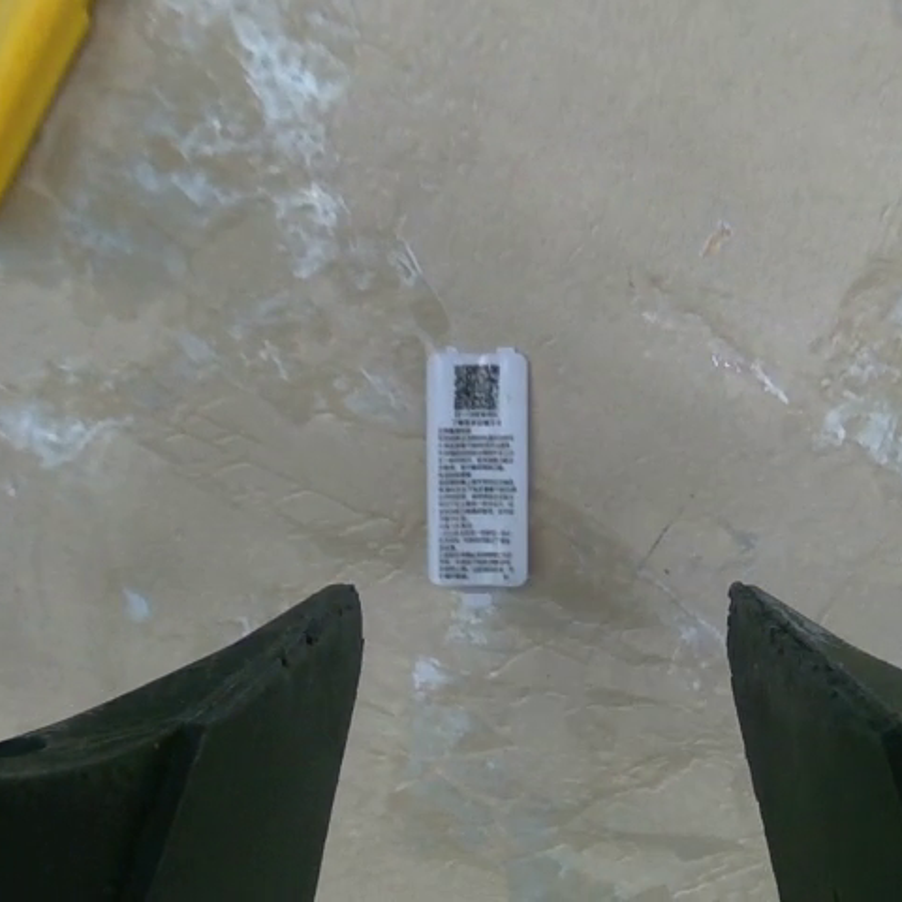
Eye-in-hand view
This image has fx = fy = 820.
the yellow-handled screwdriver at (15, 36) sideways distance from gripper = Left by 11 centimetres
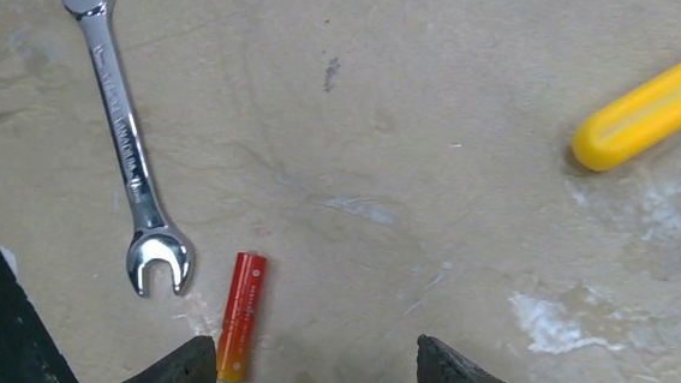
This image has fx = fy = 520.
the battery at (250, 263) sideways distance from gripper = Left by 2 centimetres
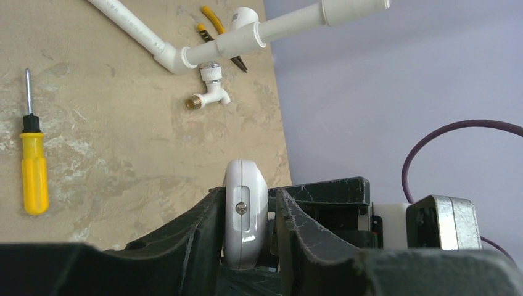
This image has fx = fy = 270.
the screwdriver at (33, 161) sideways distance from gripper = Left by 22 centimetres
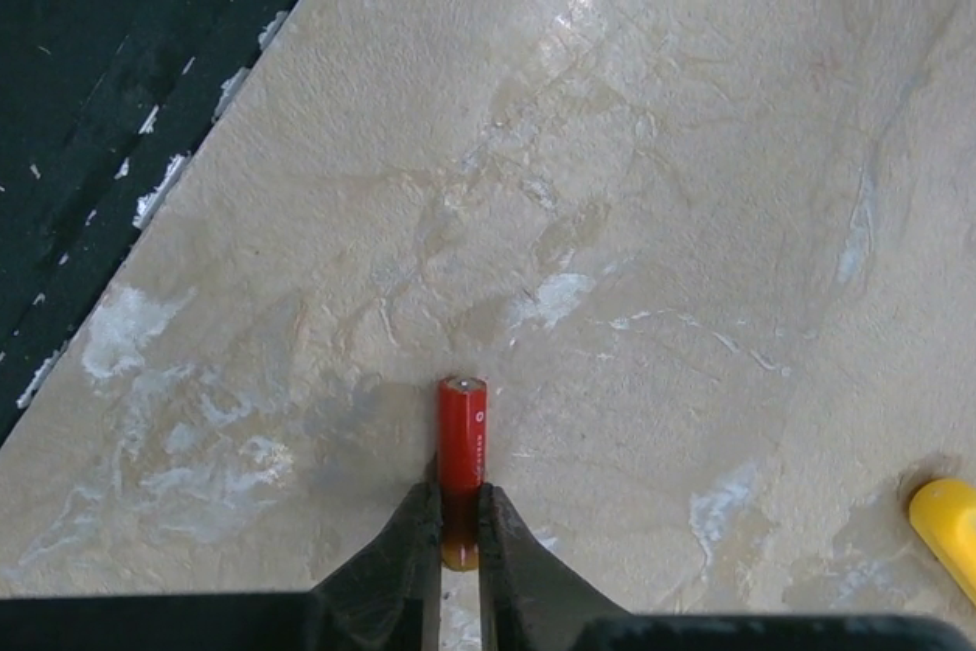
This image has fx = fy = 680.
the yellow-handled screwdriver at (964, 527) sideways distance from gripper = Right by 12 centimetres
